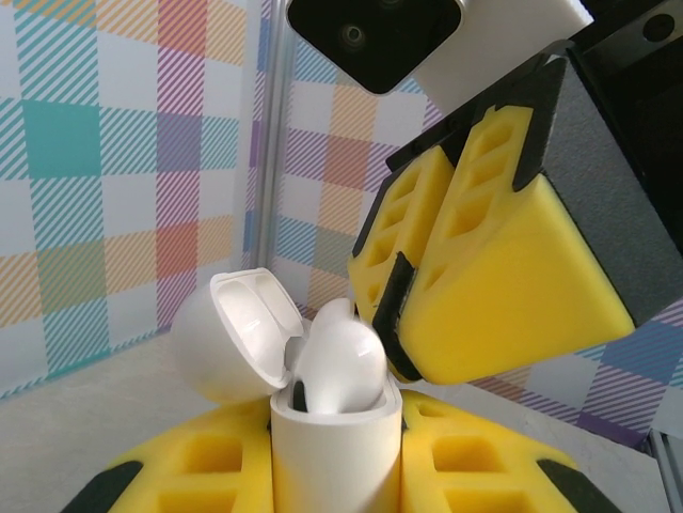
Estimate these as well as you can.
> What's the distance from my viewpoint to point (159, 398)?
53.5 centimetres.
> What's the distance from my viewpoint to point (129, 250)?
62.8 centimetres.
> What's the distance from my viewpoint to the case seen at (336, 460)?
5.7 centimetres.
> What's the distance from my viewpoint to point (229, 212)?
80.2 centimetres.
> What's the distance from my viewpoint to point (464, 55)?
13.4 centimetres.
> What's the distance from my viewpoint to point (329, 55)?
13.0 centimetres.
